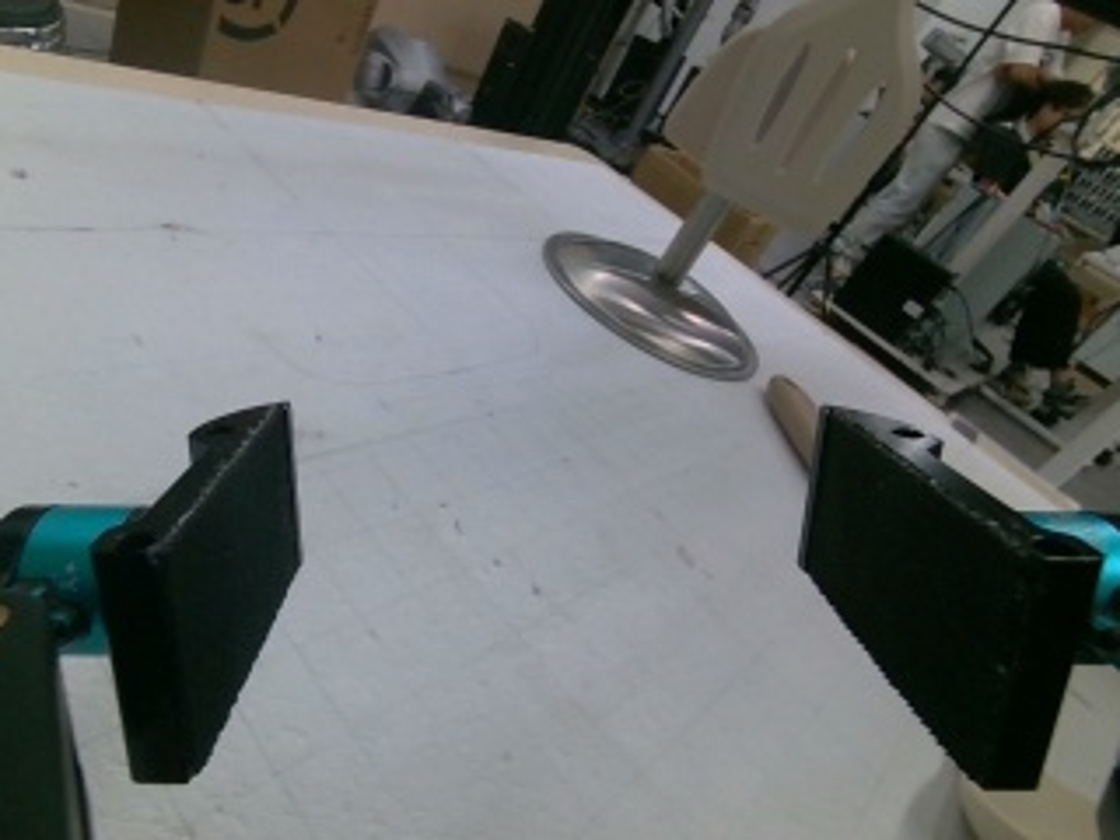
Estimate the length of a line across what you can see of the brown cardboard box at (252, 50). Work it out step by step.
True span ≈ 58.4 cm
Edge pixels: (113, 50), (362, 50)
Span in the image = 362 − 113 = 249 px
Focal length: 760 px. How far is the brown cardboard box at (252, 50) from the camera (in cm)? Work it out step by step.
Distance from the camera = focal length × true span ÷ span in the image = 760 × 58.4 ÷ 249 = 178.2 cm
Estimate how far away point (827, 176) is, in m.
0.403
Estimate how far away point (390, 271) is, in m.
0.350
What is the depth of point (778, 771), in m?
0.215
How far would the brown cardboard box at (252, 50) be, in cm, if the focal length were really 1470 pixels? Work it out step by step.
Distance from the camera = focal length × true span ÷ span in the image = 1470 × 58.4 ÷ 249 = 344.8 cm
